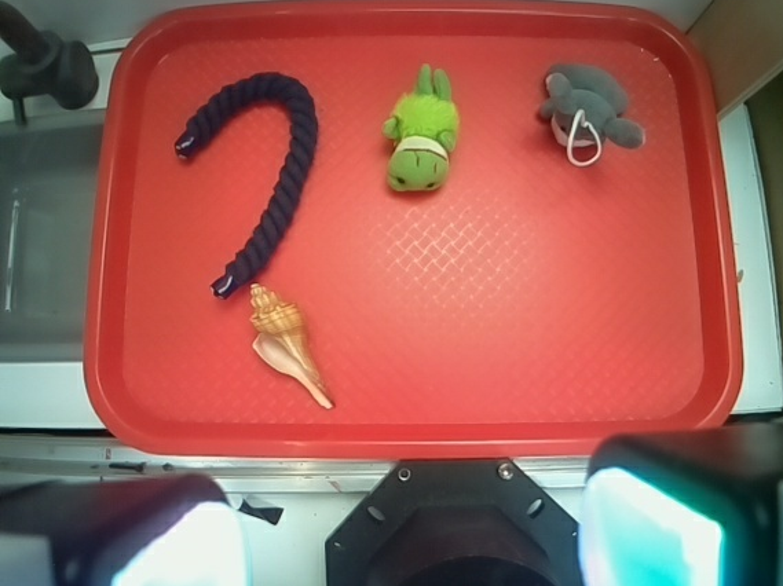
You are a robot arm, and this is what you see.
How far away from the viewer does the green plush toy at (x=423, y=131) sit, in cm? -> 26.4
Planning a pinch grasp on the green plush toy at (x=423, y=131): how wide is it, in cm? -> 4.6
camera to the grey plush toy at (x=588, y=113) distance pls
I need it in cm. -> 25.1
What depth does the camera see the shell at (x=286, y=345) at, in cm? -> 26.0
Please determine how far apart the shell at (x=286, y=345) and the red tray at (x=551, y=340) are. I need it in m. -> 0.161
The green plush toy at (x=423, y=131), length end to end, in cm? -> 7.4
